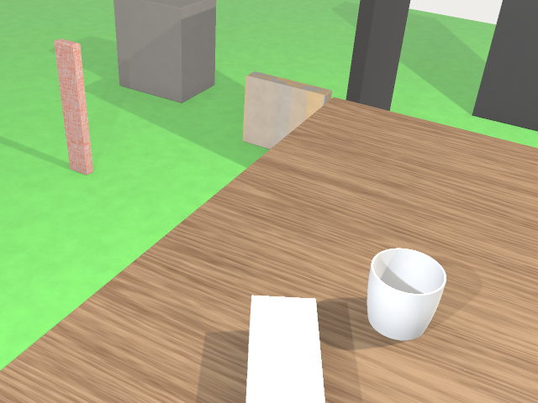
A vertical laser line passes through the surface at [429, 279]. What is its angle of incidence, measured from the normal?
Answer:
87 degrees
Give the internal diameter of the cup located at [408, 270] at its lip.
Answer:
6.9 cm
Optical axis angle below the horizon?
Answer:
32 degrees
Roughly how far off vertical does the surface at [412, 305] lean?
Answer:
2 degrees
